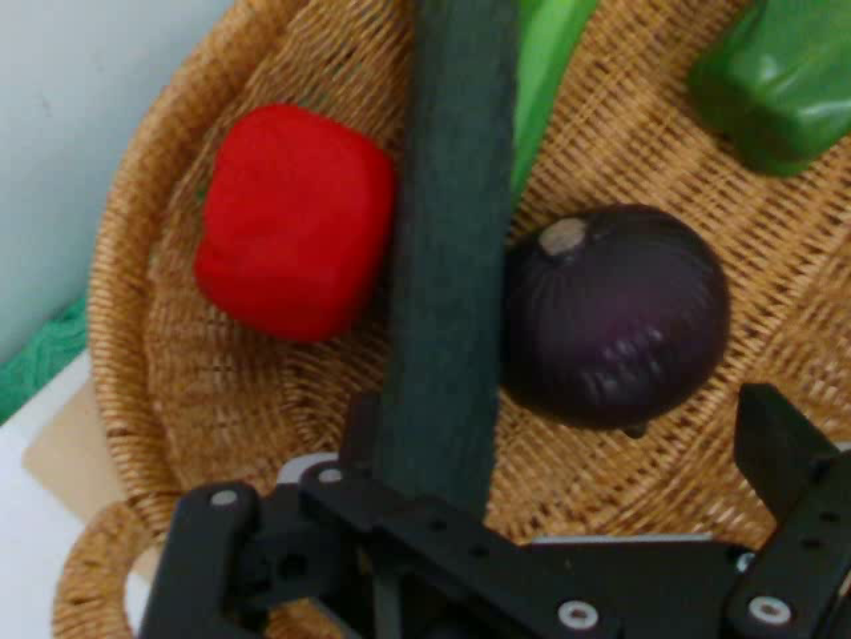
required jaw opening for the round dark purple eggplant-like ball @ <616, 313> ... 2.8 inches
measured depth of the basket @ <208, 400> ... 12.1 inches
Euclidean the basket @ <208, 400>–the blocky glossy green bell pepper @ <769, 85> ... 9.1 inches
